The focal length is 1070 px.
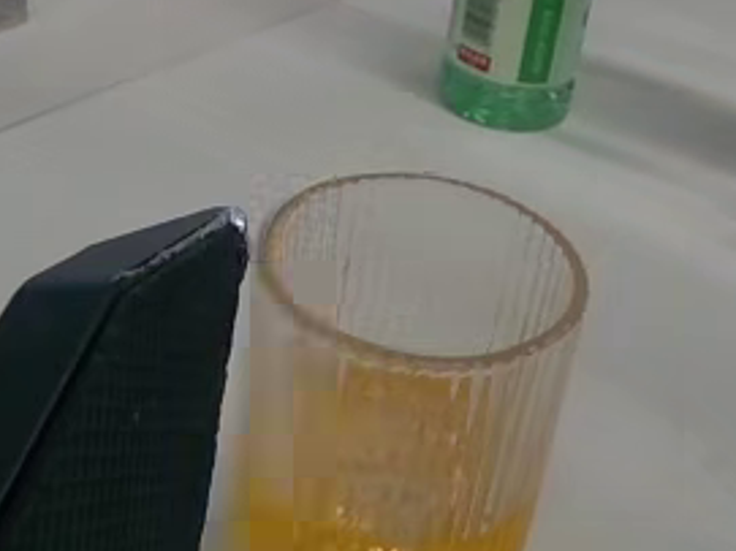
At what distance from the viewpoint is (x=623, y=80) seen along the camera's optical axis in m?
0.535

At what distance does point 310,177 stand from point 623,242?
123mm

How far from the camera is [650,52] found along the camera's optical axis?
57.2 cm

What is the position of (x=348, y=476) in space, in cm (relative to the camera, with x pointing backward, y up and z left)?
(-21.1, -3.7, 0.3)

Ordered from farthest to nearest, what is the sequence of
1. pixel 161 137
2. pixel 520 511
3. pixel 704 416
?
pixel 161 137 > pixel 704 416 > pixel 520 511

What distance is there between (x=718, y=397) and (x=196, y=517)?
278 millimetres

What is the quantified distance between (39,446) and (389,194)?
17.7cm

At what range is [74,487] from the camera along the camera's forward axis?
70mm

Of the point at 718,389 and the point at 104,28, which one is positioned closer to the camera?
the point at 718,389

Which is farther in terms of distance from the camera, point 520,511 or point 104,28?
point 104,28

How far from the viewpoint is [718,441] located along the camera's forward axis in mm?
322

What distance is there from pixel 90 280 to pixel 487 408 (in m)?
0.128

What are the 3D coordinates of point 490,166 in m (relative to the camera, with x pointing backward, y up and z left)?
(-0.444, 0.045, -0.050)

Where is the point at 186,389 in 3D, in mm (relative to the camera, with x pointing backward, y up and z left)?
(-87, -9, 14)

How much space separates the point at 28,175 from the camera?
16.05 inches

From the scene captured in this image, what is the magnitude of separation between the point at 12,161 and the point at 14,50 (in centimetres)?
9.3

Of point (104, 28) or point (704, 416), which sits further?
point (104, 28)

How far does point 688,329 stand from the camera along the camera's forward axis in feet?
1.200

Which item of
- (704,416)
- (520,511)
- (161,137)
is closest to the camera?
(520,511)

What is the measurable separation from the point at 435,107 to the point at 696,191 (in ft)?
0.400

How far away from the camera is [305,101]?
470 mm

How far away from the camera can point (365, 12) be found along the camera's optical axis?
563 mm

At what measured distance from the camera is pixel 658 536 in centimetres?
29.0
